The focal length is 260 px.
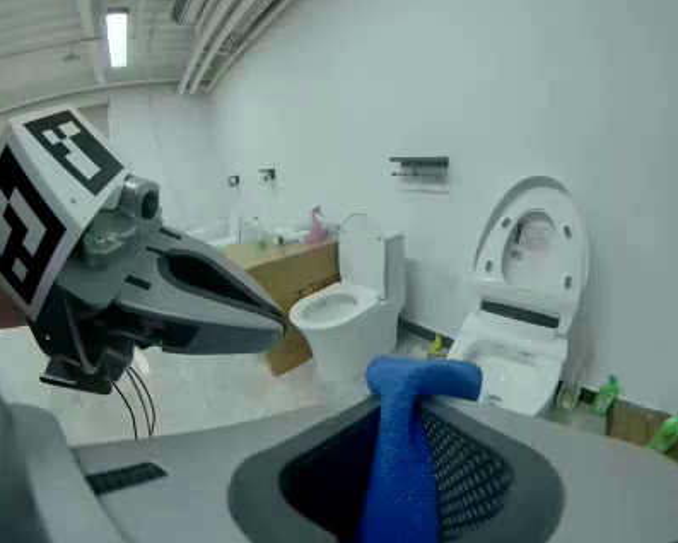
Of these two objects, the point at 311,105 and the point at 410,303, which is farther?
the point at 311,105

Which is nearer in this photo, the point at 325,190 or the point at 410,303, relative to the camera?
the point at 410,303

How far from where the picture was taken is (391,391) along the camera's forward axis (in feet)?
0.313

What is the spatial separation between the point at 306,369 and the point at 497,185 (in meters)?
1.402

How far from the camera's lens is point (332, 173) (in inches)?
71.64

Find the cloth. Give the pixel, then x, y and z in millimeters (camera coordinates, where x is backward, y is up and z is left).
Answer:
(405,467), at (-85, -77, -22)

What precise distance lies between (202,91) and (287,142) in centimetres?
299.6

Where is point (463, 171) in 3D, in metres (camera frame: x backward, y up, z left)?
(-1.051, 0.472, -0.558)

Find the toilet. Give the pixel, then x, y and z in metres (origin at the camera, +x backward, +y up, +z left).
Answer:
(525, 296), at (-0.785, -0.096, -0.675)

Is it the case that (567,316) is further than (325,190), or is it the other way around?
(325,190)

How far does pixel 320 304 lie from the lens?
4.692ft

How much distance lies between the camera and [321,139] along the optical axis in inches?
71.38

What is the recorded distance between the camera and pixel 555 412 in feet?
2.735

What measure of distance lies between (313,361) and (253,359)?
401 mm

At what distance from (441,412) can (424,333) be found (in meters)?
1.593

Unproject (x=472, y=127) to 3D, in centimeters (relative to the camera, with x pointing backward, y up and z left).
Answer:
(-95.2, 65.5, -56.2)

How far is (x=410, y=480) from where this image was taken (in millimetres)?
83

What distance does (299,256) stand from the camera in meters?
1.406

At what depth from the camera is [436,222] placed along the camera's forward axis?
1257mm
